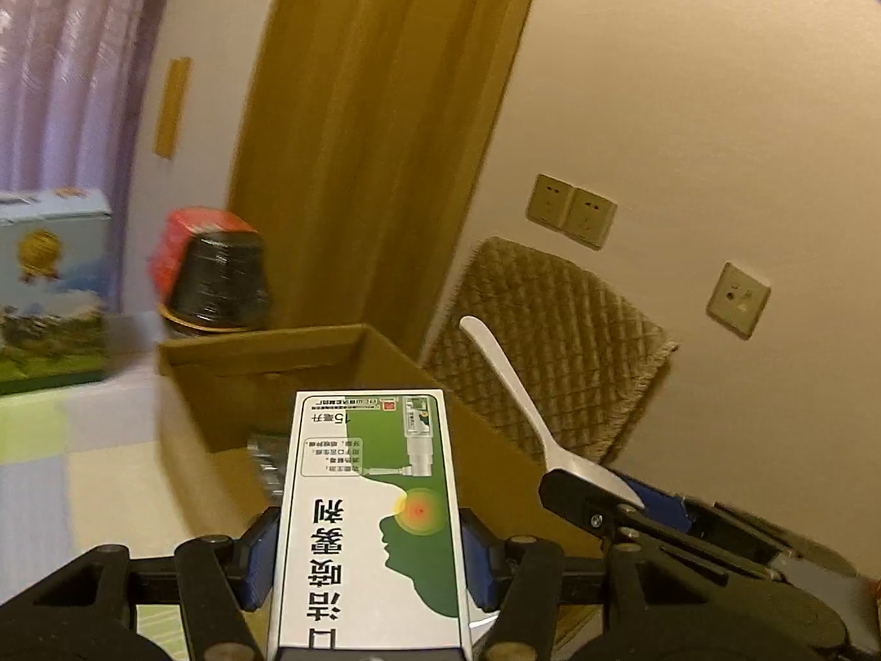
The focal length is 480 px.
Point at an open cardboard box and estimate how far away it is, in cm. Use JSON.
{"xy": [277, 372], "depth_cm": 44.0}
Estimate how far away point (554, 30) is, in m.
0.66
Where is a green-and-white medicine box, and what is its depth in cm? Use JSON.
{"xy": [369, 520], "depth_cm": 13.3}
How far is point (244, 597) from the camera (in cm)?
9.8
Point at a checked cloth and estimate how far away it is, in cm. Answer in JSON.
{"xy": [13, 468], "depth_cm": 35.4}
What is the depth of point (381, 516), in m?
0.13
